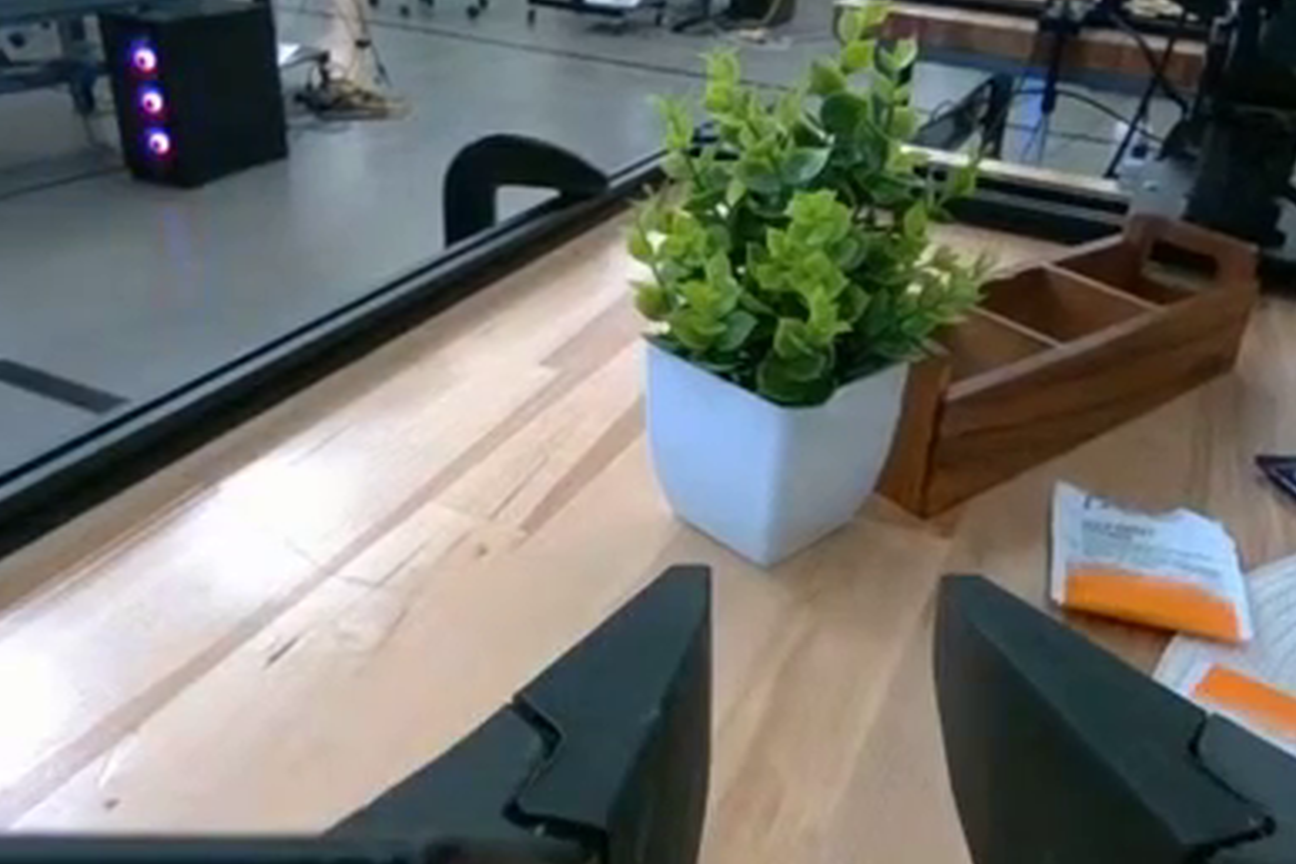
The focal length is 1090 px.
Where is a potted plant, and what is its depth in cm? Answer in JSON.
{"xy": [802, 289], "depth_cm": 31.3}
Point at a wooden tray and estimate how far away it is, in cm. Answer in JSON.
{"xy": [1153, 329], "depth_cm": 47.8}
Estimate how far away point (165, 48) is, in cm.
288.0
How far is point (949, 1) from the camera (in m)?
1.779
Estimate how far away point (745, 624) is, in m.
0.348
